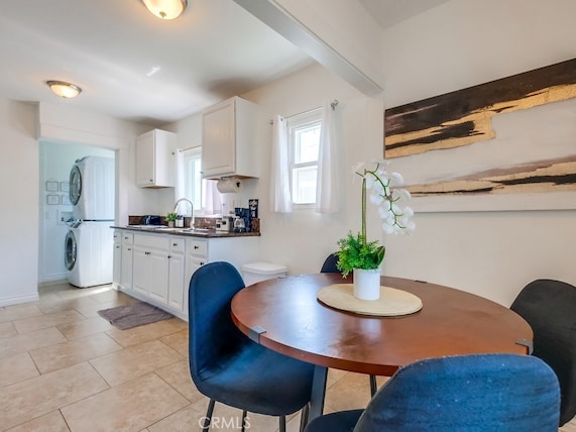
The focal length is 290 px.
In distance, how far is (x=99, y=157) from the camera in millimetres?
4826

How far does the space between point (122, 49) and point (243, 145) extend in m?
1.36

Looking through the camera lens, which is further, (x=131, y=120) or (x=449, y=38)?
(x=131, y=120)

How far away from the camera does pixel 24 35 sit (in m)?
2.44

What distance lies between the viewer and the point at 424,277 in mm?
2114

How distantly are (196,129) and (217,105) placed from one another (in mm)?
1008

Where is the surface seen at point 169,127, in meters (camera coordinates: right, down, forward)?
(-1.91, -1.43, 4.75)

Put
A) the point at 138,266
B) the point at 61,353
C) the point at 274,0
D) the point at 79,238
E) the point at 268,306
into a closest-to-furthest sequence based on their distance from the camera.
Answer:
the point at 268,306, the point at 274,0, the point at 61,353, the point at 138,266, the point at 79,238

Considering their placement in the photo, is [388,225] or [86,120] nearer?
[388,225]

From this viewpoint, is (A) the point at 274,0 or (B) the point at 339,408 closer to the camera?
(A) the point at 274,0

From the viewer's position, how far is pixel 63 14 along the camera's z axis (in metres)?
2.17

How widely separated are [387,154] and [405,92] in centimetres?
48

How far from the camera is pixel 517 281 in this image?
1.75 m

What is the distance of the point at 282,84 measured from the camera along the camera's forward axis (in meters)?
3.12

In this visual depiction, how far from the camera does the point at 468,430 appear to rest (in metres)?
0.43

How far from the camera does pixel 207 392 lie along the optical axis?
113 centimetres

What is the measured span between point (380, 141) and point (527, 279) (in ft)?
4.37

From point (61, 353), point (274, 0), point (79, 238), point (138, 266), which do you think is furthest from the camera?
point (79, 238)

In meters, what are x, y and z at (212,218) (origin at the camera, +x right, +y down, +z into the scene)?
(-1.02, 0.03, 3.97)

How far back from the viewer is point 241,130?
3.21 meters

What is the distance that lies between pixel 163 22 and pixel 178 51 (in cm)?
40

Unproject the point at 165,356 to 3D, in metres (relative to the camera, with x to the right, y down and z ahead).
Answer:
(-0.99, 1.15, 2.40)

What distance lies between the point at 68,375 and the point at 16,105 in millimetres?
3640
